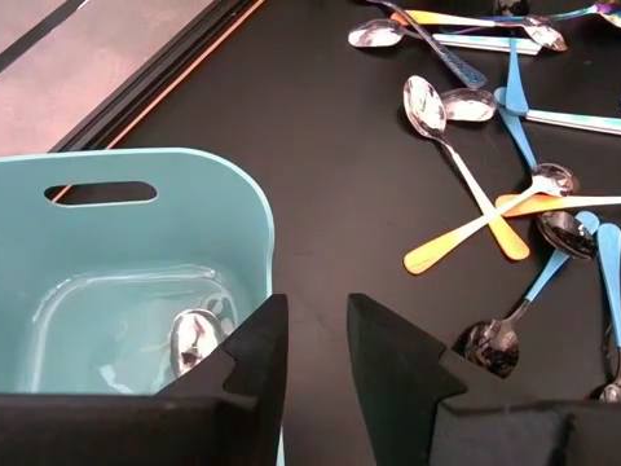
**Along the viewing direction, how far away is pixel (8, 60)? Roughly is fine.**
Approx. 57 inches.

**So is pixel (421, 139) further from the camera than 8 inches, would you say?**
Yes.

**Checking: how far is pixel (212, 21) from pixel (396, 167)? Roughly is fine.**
Approx. 9 inches.

